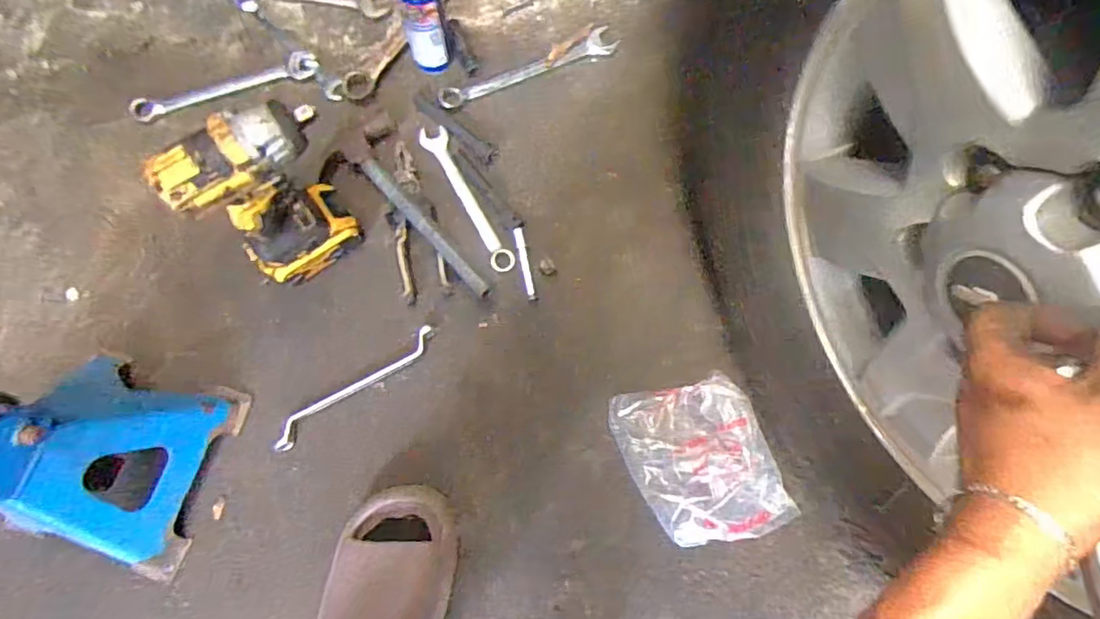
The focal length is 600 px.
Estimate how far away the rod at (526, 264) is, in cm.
70.7
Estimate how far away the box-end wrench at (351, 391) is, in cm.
67.3
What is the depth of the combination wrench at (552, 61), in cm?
78.2
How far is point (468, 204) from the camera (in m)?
0.733
